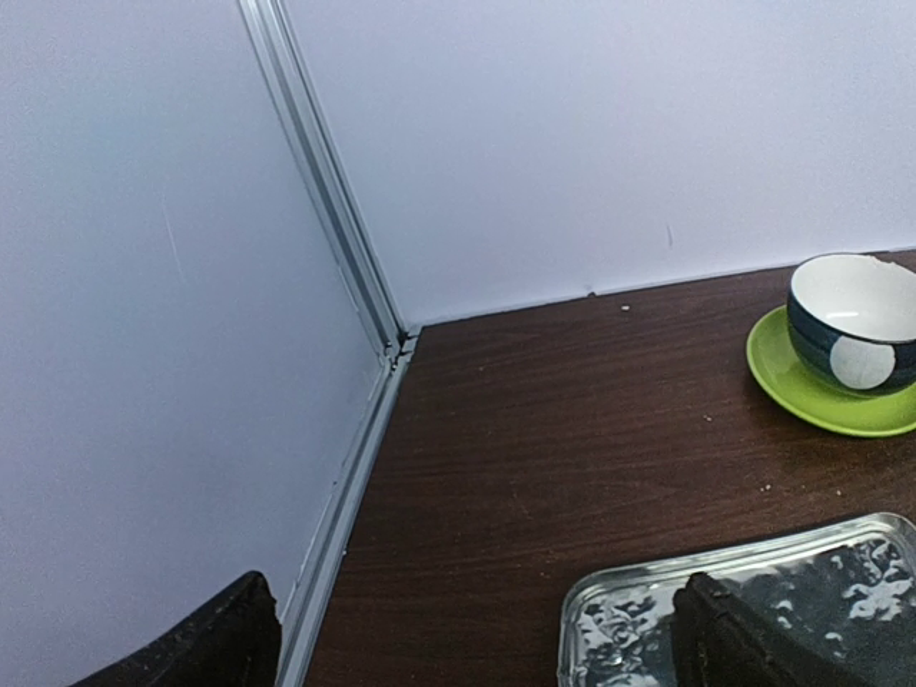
distance gripper fingertips→the foil tray seen at column 835, row 586? Reply in plain English.
Around 7.7 inches, I'd say.
